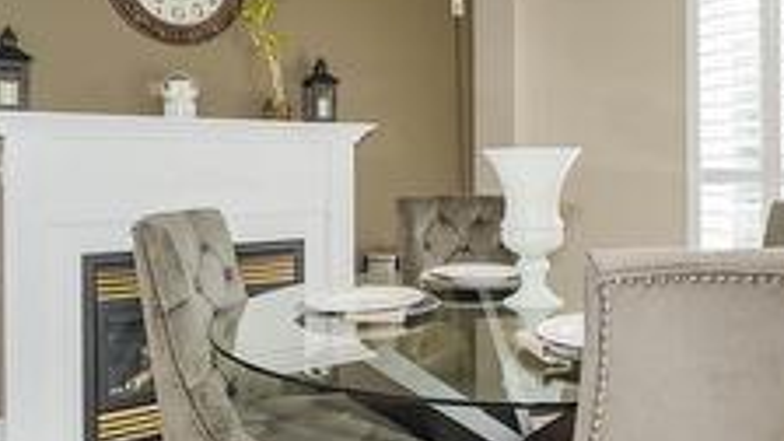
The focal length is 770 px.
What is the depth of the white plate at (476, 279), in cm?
232.8
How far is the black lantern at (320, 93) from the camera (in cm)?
365.2
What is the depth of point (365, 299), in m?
1.98
